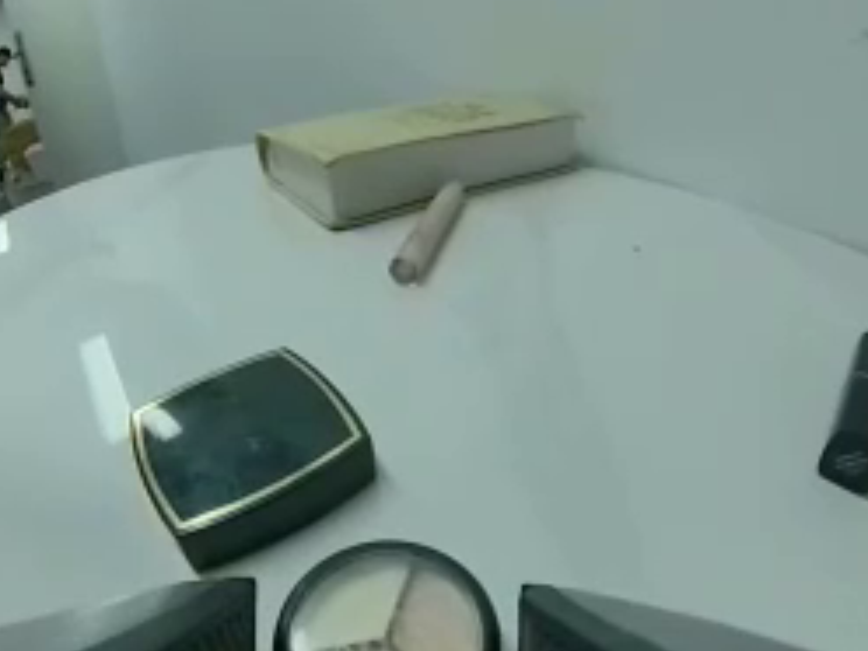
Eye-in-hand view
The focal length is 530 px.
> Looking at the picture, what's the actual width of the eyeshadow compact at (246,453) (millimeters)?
The eyeshadow compact at (246,453): about 67 mm.
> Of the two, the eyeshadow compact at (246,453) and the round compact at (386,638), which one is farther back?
The eyeshadow compact is the farther one.
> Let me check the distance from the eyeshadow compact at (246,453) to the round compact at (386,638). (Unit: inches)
Estimated: 2.8 in.
